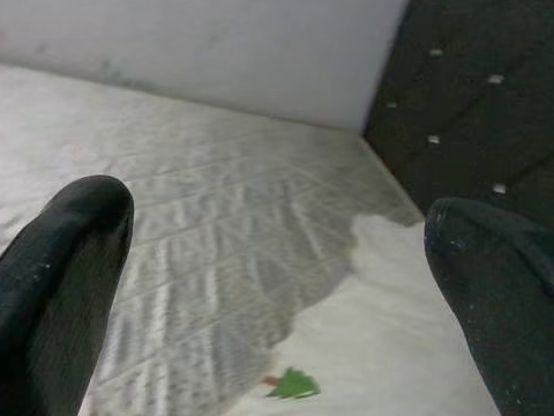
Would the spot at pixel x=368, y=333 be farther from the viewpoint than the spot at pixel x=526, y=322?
Yes
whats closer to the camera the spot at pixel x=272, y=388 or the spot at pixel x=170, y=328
The spot at pixel x=272, y=388
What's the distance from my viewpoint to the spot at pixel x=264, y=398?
Around 46cm
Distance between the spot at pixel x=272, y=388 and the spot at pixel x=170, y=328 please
Around 23cm
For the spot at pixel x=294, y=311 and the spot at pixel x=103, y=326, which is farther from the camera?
The spot at pixel x=294, y=311
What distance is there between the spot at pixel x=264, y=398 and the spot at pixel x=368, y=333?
Around 14cm
